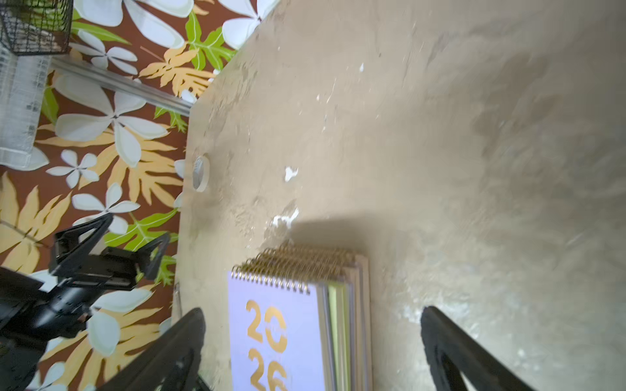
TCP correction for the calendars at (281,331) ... 2.8 cm to the left, 10.5 cm down
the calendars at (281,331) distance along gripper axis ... 6.4 cm
